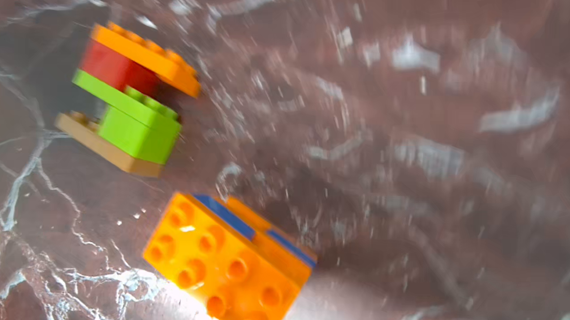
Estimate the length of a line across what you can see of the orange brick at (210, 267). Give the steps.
True span ~ 6.5 cm
Edges: (153, 233), (285, 313)
Apparent span = sqrt((285 - 153)**2 + (313 - 233)**2) = 154 px
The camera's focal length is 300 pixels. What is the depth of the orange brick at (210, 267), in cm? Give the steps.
Distance = focal length * true span / apparent span = 300 * 6.5 / 154 = 12.7 cm
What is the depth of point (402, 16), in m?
0.175
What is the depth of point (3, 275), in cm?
24.5
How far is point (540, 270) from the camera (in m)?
0.152
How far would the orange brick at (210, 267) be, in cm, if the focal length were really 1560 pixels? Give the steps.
Distance = focal length * true span / apparent span = 1560 * 6.5 / 154 = 65.8 cm
